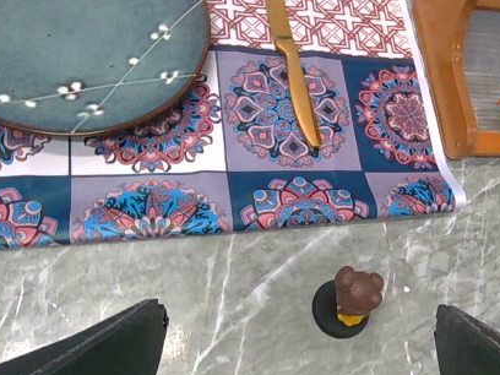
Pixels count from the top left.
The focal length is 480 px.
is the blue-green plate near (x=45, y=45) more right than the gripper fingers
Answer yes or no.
No

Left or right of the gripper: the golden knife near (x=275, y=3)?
left

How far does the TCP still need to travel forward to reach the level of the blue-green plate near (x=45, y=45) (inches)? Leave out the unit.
10.9

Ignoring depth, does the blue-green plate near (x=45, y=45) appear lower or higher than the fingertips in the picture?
Higher

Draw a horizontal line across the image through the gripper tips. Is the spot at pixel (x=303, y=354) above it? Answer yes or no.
No

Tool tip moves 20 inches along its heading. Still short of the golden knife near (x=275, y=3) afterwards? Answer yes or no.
No

